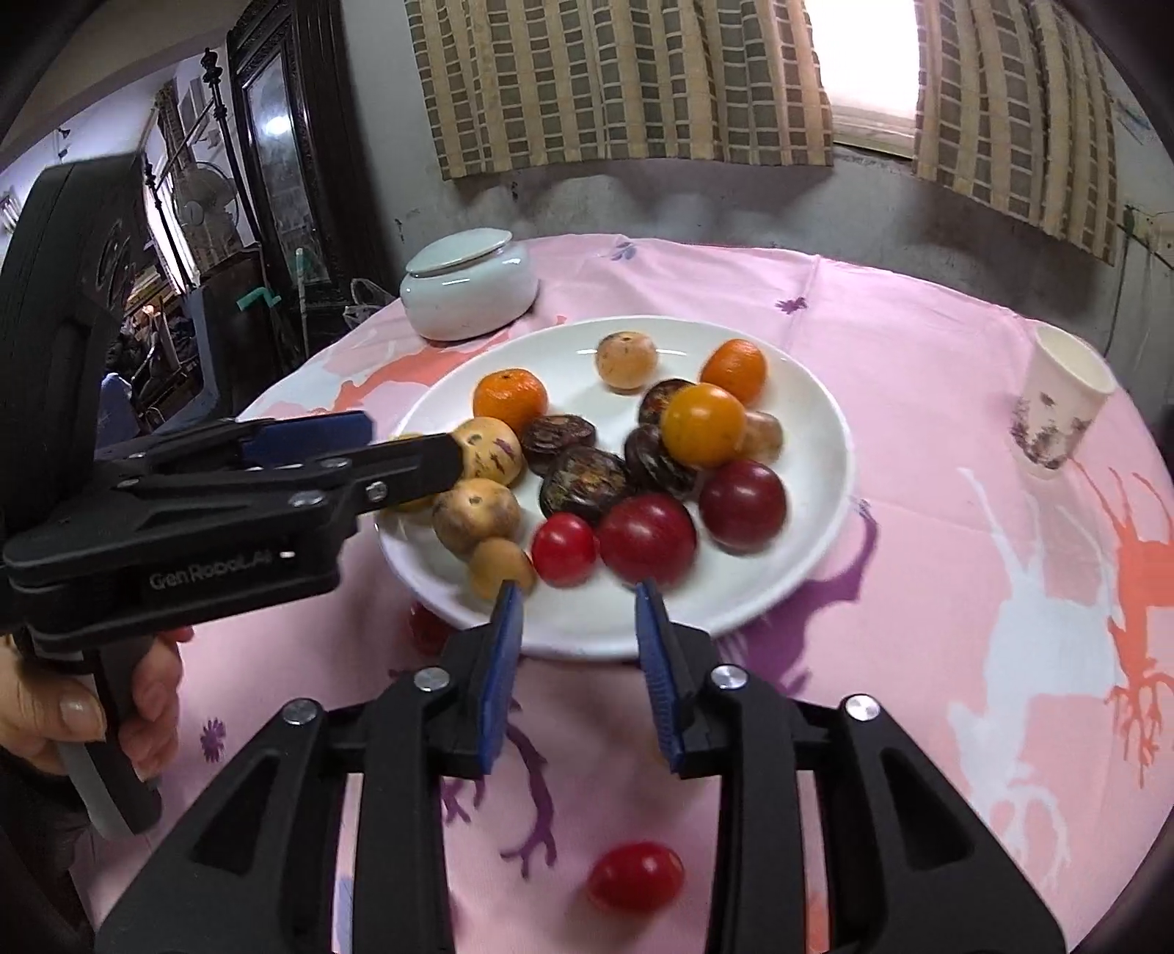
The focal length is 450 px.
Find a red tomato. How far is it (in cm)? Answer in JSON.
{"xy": [564, 551], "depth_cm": 18.1}
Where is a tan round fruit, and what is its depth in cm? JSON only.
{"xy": [478, 508], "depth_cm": 20.0}
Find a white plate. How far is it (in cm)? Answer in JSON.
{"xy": [588, 621], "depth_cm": 18.2}
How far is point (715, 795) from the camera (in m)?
0.129
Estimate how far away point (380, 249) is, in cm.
124.8
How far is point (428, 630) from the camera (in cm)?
18.0
